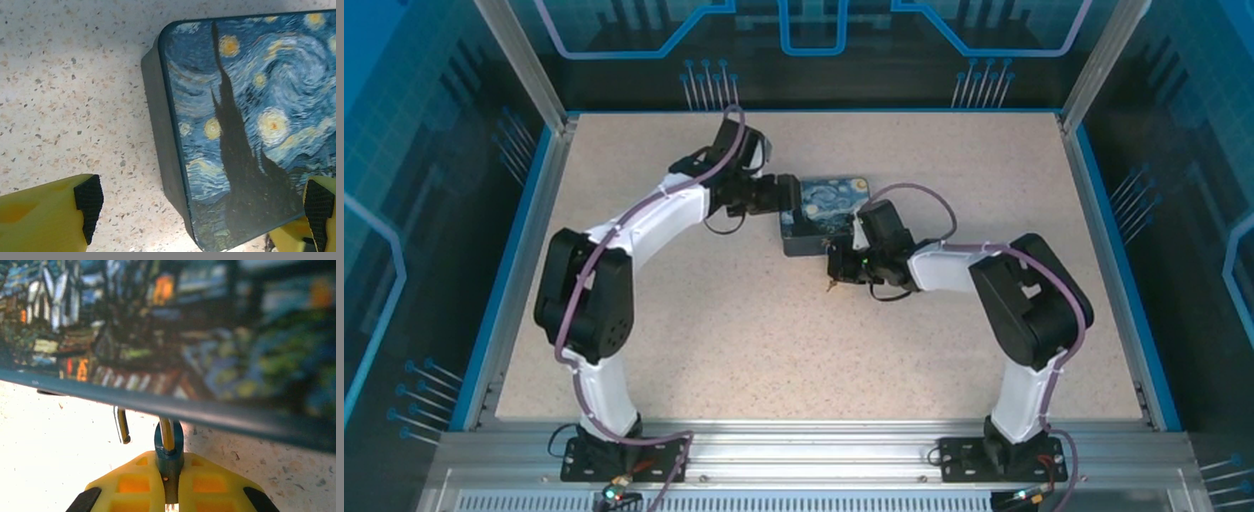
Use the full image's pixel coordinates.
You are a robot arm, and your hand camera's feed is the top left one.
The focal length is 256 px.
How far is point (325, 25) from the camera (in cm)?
17.3
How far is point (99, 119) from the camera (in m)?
0.188
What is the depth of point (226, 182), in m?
0.141
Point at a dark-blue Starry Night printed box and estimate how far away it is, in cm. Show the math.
Pixel: (270, 115)
Edges: (255, 16), (286, 222)
Span in pixels = √((286 − 255)² + (222 − 16)²) = 208 px
Physical span ≈ 12.7 cm
Depth = focal length × physical span ÷ span in pixels = 256 × 12.7 ÷ 208 = 15.6 cm
